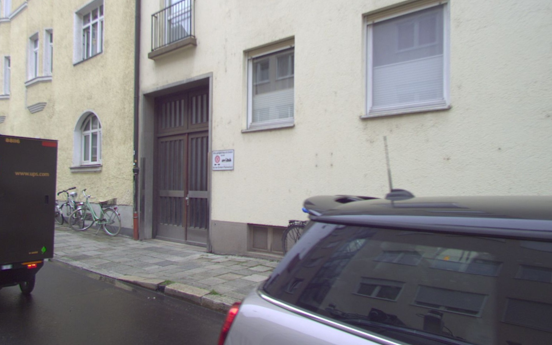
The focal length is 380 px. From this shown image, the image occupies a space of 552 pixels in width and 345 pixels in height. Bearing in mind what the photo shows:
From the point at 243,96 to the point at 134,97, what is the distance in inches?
138

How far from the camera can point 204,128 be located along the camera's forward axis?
8.34 m

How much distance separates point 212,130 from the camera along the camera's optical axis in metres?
7.62

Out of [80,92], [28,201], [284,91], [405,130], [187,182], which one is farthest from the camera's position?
[80,92]

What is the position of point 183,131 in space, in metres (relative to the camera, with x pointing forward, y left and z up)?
(8.77, 2.19, 0.94)

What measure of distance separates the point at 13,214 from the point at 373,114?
4815 mm

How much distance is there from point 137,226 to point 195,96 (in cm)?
343

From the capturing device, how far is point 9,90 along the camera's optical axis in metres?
15.4

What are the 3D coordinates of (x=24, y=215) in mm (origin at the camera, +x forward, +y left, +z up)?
(4021, 2818, -468)

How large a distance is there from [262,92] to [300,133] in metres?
1.53

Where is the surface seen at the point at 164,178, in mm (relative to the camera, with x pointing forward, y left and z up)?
(9301, 2816, -141)

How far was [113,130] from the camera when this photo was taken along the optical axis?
999 centimetres

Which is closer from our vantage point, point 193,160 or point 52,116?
point 193,160

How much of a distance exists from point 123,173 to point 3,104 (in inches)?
397

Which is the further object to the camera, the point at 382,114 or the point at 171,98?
the point at 171,98

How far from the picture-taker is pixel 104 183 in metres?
10.2

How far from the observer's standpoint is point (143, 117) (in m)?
9.16

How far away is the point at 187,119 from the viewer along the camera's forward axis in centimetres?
870

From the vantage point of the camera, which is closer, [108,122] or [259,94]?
[259,94]

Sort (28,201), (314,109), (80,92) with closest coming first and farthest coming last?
(28,201)
(314,109)
(80,92)

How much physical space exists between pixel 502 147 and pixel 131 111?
8.07 meters

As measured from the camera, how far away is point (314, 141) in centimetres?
621

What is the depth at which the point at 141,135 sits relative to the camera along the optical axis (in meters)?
9.17
